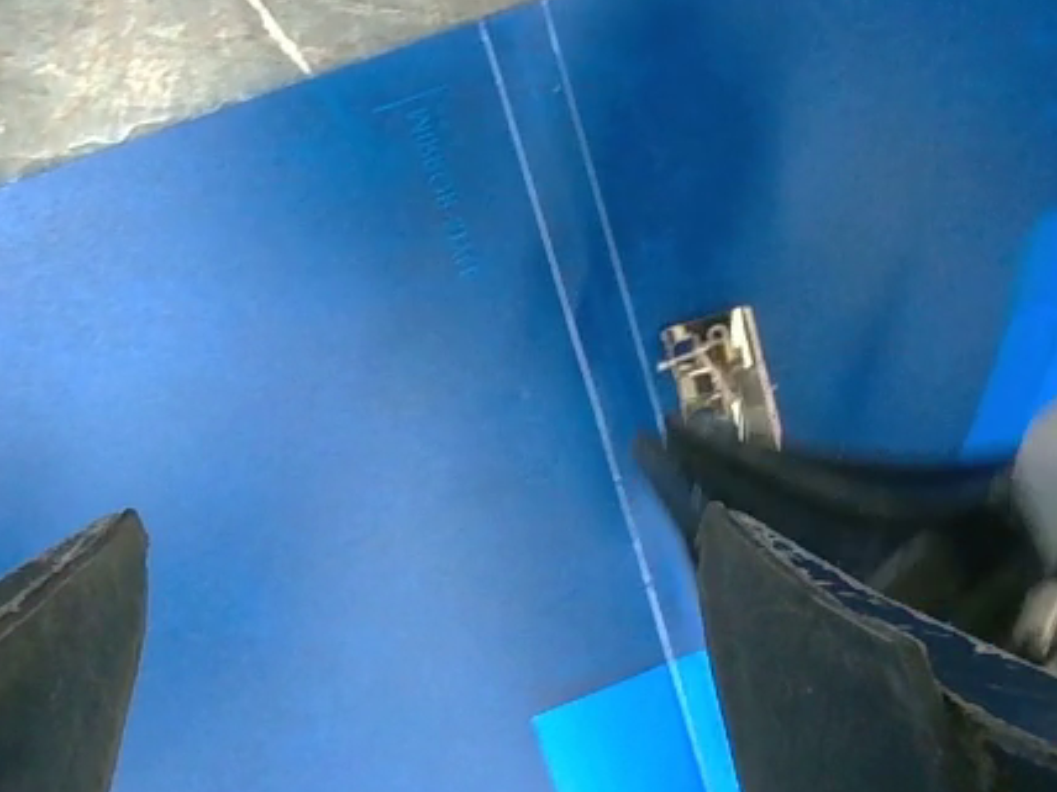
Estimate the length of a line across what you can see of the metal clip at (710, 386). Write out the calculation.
Physical span: about 2.8 cm
Endpoints: (680, 394), (766, 373)
Span in the image = sqrt((766 - 680)^2 + (394 - 373)^2) = 89 px
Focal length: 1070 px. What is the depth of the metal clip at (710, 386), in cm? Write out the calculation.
Depth = focal length * physical span / span in the image = 1070 * 2.8 / 89 = 33.7 cm
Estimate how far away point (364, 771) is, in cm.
37.9
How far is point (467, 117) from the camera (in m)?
0.31
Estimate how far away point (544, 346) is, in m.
0.34
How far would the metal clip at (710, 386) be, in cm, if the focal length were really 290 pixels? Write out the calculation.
Depth = focal length * physical span / span in the image = 290 * 2.8 / 89 = 9.1 cm
